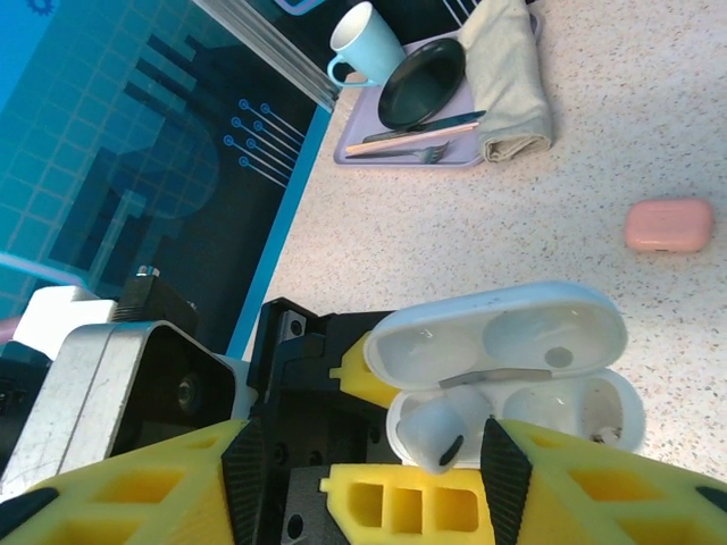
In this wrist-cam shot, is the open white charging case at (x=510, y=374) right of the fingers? Yes
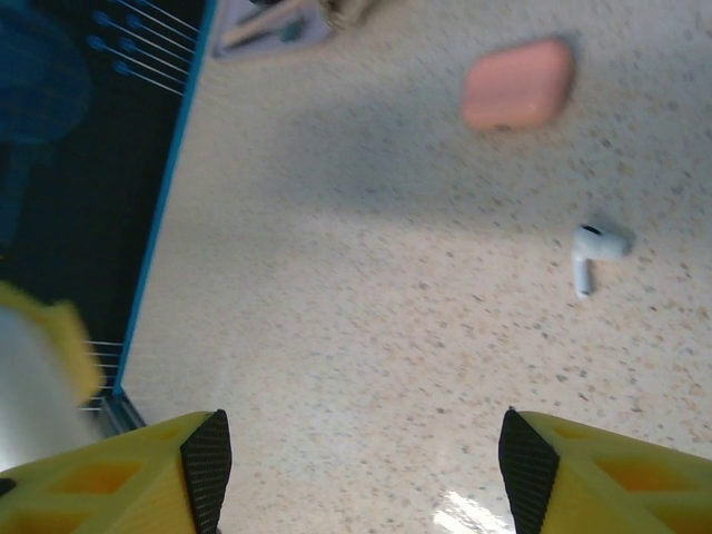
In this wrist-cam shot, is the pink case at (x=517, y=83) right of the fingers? Yes
